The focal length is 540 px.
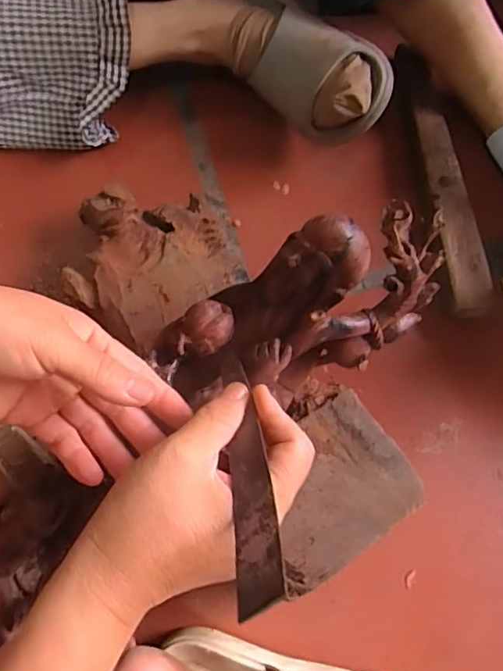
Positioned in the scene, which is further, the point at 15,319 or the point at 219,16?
the point at 219,16

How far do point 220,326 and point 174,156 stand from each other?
335 mm

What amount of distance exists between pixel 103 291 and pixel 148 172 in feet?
0.665

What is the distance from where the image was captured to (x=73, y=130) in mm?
568

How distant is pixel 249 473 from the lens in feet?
0.807

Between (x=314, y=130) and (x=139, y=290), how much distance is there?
254 mm

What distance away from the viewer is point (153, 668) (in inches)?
13.86

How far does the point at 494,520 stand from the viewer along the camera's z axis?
18.33 inches

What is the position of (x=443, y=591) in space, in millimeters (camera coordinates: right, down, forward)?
(156, 208, 447)

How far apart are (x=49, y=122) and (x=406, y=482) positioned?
1.631ft

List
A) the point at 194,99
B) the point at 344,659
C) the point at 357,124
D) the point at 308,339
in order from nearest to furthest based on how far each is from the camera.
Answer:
the point at 308,339, the point at 344,659, the point at 357,124, the point at 194,99

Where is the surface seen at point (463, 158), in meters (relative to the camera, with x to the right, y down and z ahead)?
(0.233, -0.194, 0.587)

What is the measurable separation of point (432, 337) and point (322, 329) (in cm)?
24.5

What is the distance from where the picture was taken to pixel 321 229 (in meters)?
0.319

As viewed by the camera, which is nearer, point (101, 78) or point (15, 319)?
point (15, 319)

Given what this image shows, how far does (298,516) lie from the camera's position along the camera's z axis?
1.235ft

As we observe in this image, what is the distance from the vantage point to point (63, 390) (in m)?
0.297

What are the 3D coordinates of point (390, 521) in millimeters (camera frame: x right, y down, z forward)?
(95, 127, 373)

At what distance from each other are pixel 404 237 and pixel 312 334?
0.075 metres

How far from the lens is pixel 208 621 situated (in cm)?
43.8

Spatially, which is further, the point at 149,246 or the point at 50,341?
the point at 149,246

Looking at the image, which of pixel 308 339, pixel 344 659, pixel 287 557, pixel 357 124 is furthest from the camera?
pixel 357 124

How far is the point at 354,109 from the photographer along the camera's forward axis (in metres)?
0.493
